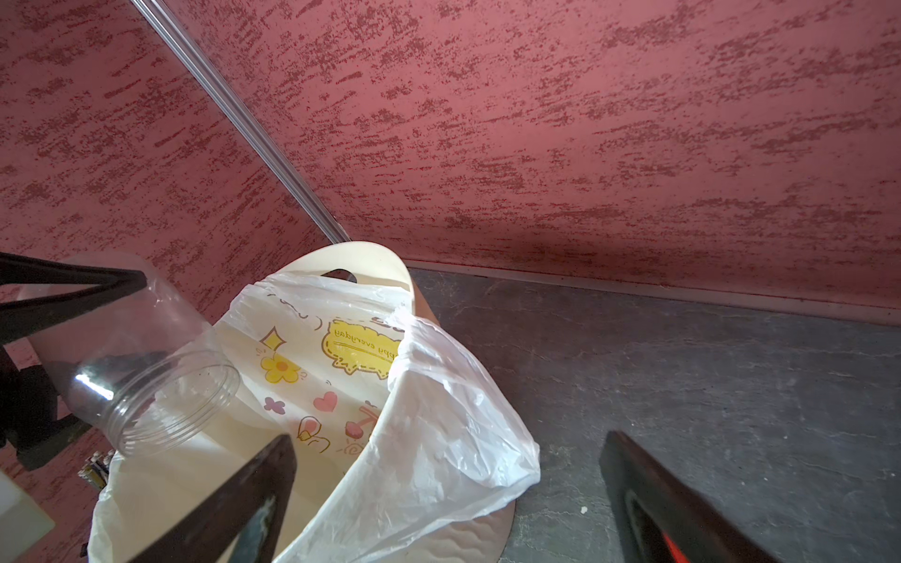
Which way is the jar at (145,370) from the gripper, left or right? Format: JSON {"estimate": "left"}
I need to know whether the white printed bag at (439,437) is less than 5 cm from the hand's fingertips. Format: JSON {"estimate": false}
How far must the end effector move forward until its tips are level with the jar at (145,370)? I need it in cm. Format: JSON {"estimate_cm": 8.1}
